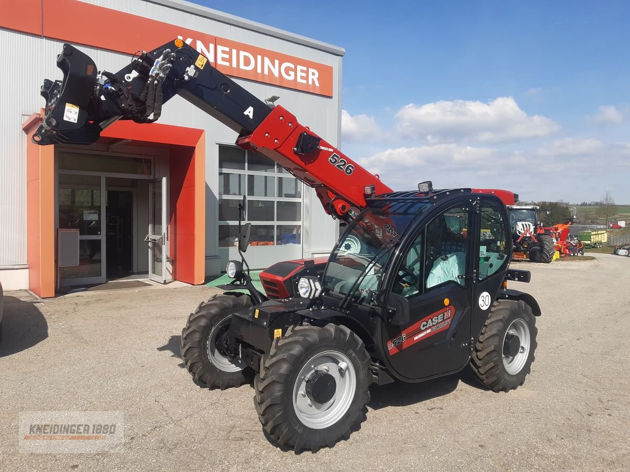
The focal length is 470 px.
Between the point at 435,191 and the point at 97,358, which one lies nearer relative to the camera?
the point at 435,191

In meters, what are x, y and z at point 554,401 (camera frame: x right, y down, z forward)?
(2.37, 1.64, 4.69)

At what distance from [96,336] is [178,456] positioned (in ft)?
12.5

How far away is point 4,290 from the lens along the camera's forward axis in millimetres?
9734

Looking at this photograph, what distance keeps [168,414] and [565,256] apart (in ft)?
72.7

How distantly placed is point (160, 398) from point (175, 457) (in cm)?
113

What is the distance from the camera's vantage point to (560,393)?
493 cm

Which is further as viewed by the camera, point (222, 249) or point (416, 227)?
point (222, 249)

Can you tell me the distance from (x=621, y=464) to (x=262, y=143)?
13.0 ft

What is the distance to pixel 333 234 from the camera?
47.6ft

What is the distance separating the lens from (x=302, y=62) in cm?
1372

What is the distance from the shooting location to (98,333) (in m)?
6.85

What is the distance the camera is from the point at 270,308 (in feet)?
13.3

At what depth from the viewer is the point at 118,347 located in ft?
20.4

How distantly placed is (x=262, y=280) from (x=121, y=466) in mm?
2728

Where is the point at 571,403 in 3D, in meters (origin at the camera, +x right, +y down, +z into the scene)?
(2.53, 1.64, 4.66)

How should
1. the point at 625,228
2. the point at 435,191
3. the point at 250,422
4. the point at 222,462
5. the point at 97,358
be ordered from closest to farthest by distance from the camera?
the point at 222,462
the point at 250,422
the point at 435,191
the point at 97,358
the point at 625,228

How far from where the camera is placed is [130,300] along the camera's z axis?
9148 millimetres

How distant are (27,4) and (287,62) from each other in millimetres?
6329

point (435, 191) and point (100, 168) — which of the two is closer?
point (435, 191)

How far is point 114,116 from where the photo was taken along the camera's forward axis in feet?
13.4

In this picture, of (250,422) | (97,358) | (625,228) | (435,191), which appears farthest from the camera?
(625,228)

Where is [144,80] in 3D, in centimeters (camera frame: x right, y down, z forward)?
(-147, -134, 407)
